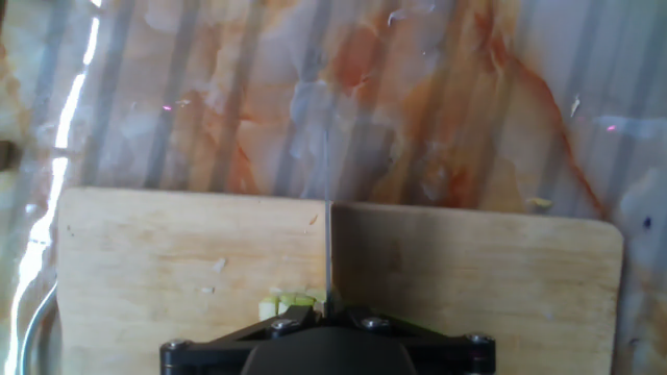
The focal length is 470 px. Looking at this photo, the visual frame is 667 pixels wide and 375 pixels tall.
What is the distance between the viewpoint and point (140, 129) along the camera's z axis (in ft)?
0.987

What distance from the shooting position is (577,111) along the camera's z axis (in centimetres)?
29.1

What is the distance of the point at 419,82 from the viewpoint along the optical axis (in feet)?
0.963

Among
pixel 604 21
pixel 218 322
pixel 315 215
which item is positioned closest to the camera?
pixel 218 322

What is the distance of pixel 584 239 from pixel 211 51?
0.253 m

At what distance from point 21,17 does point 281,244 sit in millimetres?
223

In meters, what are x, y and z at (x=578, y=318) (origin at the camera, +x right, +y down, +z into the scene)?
(0.144, 0.080, 0.282)

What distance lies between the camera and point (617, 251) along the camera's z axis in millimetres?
279

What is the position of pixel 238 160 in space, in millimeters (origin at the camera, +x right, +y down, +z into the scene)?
(-63, -14, 300)

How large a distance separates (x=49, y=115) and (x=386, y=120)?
0.705 feet

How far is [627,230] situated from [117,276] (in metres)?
0.300

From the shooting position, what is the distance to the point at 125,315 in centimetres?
24.6

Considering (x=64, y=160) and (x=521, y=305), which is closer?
(x=521, y=305)

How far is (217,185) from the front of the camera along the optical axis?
0.301 metres

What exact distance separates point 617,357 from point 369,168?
19.9 cm

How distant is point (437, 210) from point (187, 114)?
0.549 feet

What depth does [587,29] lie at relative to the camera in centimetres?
28.8

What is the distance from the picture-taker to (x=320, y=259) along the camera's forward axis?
0.251 meters

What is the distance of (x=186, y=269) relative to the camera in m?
0.243

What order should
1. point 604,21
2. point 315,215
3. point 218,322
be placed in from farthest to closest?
point 604,21, point 315,215, point 218,322

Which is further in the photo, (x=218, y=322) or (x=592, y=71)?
(x=592, y=71)

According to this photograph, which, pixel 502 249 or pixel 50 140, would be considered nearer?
pixel 502 249

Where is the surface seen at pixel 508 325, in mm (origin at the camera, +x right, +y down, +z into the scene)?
(101, 84, 280)
